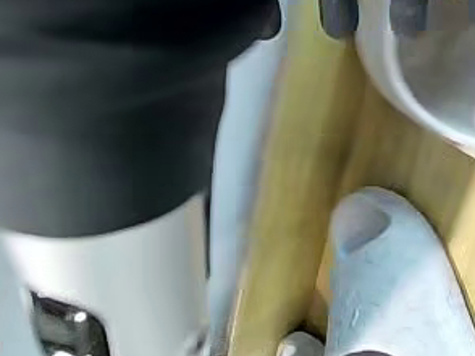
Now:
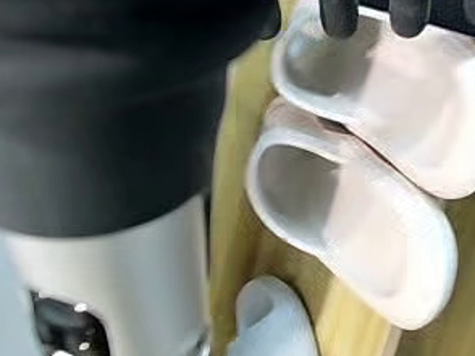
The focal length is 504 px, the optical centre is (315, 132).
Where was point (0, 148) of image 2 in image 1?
on the gripper
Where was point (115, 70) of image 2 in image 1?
on the gripper
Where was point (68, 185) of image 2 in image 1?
on the gripper
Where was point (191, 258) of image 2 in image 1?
on the gripper
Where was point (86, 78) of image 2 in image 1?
on the gripper
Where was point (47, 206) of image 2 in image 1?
on the gripper
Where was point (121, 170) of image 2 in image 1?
on the gripper
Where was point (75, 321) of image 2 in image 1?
on the gripper
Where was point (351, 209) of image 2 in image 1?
out of view
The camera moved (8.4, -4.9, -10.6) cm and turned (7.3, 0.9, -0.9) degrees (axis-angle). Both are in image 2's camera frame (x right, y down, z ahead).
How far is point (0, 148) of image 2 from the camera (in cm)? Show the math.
Same point in image 1: it moves with the camera, so can't triangulate
Estimated depth ≈ 5.4 cm
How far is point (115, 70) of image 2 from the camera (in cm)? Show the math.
Same point in image 1: it moves with the camera, so can't triangulate
Estimated depth ≈ 5.1 cm
